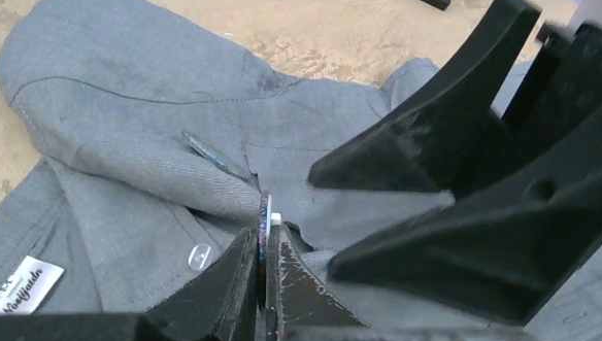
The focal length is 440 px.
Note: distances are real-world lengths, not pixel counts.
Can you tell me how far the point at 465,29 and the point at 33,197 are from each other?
402mm

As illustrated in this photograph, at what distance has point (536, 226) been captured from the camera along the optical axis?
162 millimetres

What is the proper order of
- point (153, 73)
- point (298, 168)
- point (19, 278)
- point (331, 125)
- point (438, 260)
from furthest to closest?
1. point (331, 125)
2. point (298, 168)
3. point (153, 73)
4. point (19, 278)
5. point (438, 260)

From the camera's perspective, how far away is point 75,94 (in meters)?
0.224

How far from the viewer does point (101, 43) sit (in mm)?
247

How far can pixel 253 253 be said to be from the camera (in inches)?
4.61

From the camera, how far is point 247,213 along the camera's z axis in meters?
0.228

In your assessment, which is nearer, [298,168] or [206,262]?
[206,262]

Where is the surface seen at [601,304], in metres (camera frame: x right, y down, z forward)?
(0.206, 0.092, 0.309)

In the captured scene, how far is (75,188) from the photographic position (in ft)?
0.739

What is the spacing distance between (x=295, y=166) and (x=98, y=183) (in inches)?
4.46

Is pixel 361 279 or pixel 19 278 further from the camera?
pixel 19 278

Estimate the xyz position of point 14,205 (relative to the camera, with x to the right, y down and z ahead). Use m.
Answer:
(-0.149, 0.018, 0.224)

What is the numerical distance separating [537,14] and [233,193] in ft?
0.519

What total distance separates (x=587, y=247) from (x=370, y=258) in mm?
72

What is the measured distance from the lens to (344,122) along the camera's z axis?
31.0 centimetres

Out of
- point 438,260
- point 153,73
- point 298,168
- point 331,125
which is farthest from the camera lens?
point 331,125

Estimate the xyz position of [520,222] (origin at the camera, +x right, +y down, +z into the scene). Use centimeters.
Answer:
(7.8, 1.8, 16.0)

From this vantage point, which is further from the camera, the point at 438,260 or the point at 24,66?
the point at 24,66

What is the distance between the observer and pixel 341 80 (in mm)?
349

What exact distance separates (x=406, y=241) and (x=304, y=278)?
0.074 metres

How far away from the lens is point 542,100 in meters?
0.181

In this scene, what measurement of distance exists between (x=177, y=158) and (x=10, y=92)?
0.092 metres
